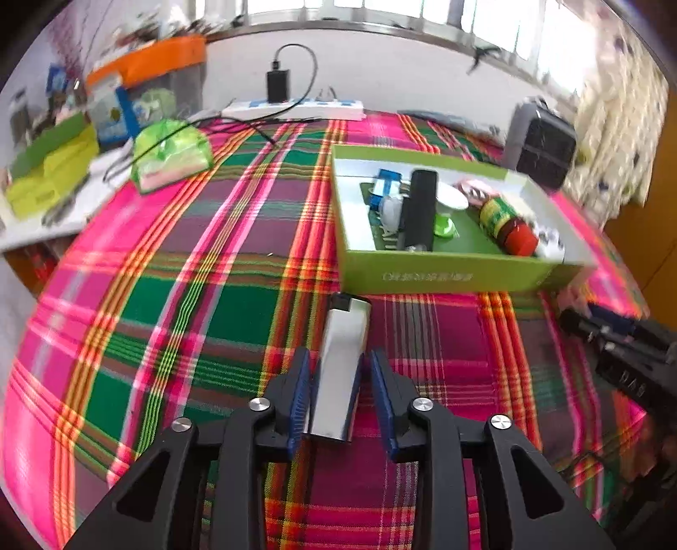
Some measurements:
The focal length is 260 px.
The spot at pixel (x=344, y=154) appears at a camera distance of 8.7 in.
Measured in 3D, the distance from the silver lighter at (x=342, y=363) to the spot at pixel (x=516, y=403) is 4.1 in.
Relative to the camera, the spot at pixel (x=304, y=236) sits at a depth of 7.2 in.
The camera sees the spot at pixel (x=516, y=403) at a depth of 4.5 in.
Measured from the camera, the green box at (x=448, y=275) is 5.6 in away.
